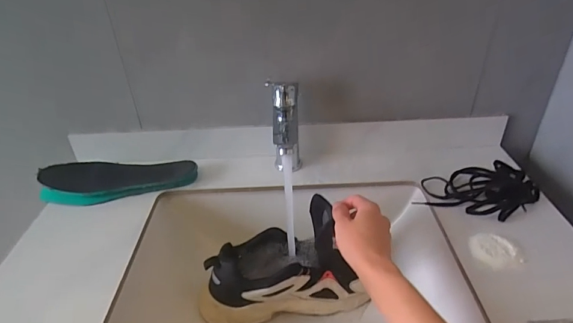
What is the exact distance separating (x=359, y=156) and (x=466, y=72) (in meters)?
0.22

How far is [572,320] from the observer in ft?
1.38

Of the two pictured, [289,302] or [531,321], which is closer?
[531,321]

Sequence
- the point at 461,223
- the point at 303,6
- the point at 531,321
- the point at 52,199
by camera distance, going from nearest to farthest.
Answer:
the point at 531,321 < the point at 461,223 < the point at 52,199 < the point at 303,6

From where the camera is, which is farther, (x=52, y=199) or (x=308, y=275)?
(x=52, y=199)

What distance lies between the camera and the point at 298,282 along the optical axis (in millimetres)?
548

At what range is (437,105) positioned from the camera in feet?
2.12

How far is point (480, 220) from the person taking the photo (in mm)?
550

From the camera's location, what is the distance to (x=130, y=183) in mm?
652

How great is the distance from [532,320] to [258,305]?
0.35 meters

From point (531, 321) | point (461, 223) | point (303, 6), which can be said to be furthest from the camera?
point (303, 6)

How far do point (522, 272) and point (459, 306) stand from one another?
87mm

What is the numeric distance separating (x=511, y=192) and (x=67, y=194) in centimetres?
70.6

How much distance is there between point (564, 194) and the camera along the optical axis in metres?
0.64

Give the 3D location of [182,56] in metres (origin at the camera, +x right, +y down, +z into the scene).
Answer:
(-0.187, -0.188, 0.688)

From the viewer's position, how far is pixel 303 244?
0.61 m

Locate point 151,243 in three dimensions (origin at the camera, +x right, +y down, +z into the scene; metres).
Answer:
(-0.218, 0.132, 0.616)

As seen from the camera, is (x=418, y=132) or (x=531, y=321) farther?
(x=418, y=132)

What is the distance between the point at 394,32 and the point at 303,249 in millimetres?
399

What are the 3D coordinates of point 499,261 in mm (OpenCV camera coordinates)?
(273, 128, 490)

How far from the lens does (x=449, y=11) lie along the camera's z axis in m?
0.60

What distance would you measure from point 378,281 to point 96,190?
482mm

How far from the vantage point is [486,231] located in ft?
1.75
